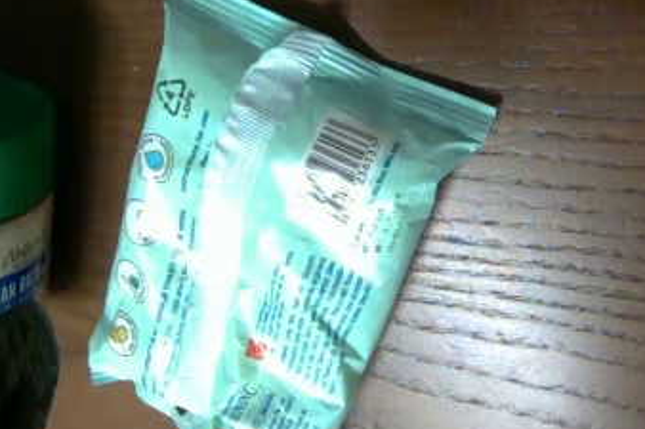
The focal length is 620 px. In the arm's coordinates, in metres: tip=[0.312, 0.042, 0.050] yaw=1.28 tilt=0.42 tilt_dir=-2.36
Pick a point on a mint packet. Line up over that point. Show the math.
Mint packet: pixel (287, 285)
Spot straight below the gripper: (452, 214)
Gap right in the picture ≈ -0.036 m
Gap up in the picture ≈ -0.017 m
Picture right, in the arm's axes = (cos(yaw), sin(yaw)) = (cos(1.28), sin(1.28)) = (0.287, 0.958)
Picture up, in the arm's axes = (-sin(yaw), cos(yaw)) = (-0.958, 0.287)
Move = gap right × picture right + gap up × picture up = -0.036 × (0.287, 0.958) + (-0.017) × (-0.958, 0.287) = (0.006, -0.039) m
Target = tip + move = (0.312, 0.042) + (0.006, -0.039) = (0.318, 0.003) m
Distance to move = √(0.006² + (-0.039)²) = 0.039 m
Lined up already (within 0.02 m)? 0.039 ≥ 0.02, so no
